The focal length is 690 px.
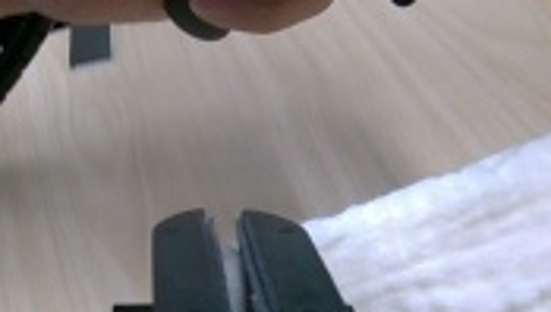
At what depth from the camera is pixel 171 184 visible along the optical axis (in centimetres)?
27.0

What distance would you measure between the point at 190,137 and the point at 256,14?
0.10m

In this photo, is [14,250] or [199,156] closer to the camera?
[14,250]

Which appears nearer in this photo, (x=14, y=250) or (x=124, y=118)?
(x=14, y=250)

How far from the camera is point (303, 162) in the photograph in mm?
273

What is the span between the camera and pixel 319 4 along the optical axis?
0.651ft

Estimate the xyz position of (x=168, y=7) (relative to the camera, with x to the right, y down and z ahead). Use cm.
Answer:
(-3.2, -4.3, 20.1)

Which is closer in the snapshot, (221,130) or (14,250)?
(14,250)

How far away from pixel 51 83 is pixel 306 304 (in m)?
0.27

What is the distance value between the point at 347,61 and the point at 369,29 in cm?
2.4

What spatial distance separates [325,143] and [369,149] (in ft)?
0.06

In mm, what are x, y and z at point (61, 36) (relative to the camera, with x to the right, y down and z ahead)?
(-112, -63, 353)

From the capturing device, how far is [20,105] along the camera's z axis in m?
0.32

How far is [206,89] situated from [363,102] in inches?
2.70

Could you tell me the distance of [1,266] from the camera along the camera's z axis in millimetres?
247

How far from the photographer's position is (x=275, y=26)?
0.20 meters

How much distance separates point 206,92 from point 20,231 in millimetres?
103

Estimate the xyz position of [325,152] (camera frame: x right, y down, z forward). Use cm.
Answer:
(1.8, -0.1, 27.5)

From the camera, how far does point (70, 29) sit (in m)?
0.35

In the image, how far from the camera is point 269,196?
261mm

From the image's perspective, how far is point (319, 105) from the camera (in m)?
0.29
